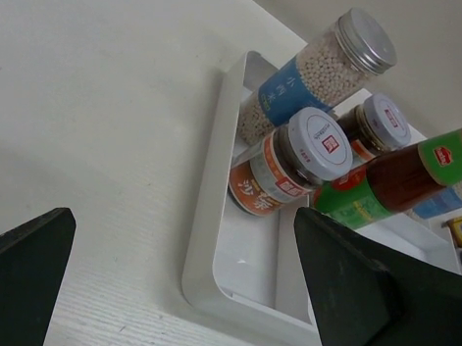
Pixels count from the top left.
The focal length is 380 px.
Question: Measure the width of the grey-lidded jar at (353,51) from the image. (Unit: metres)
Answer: 0.056 m

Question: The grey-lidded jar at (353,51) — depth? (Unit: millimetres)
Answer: 292 mm

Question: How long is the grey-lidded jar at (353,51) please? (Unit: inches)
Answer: 6.1 in

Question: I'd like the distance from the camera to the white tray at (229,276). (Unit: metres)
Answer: 0.309 m

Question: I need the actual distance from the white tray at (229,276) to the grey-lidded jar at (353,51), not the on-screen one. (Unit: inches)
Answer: 7.9 in

